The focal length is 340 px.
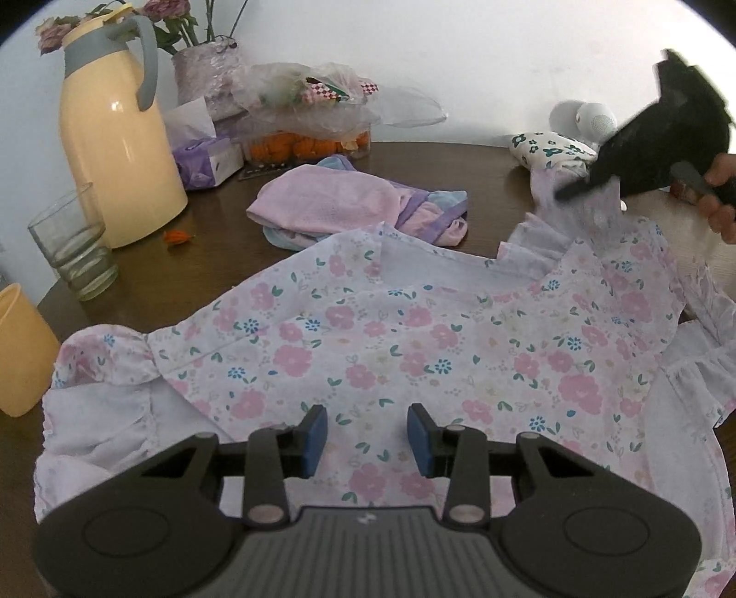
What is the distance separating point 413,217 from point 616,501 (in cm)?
27.2

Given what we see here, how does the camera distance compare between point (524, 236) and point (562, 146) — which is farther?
point (562, 146)

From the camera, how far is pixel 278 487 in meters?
0.068

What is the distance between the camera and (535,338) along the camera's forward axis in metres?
0.200

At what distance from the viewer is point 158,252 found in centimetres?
32.6

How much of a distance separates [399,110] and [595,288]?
15.50 inches

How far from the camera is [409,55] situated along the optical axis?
444 mm

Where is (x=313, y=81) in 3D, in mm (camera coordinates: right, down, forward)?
(-67, -303, 327)

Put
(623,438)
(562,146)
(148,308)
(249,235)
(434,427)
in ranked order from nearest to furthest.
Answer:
(434,427) → (623,438) → (148,308) → (249,235) → (562,146)

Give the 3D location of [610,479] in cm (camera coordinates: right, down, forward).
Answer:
(5.9, 3.6, 6.2)

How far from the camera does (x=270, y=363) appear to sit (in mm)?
191

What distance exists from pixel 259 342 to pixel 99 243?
24.5 centimetres

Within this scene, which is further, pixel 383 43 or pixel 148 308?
pixel 383 43

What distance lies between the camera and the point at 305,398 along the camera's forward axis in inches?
6.87

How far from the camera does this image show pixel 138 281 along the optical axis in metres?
0.289

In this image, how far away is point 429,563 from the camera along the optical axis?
0.047m

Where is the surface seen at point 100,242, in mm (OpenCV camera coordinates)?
(-281, -95, 269)

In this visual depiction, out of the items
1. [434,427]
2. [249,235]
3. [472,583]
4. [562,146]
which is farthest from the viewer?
[562,146]

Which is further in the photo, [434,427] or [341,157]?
[341,157]

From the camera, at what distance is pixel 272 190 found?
31.3cm

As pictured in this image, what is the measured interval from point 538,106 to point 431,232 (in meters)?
0.470

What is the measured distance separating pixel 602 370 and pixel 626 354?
0.029 m

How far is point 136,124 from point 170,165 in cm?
8.3
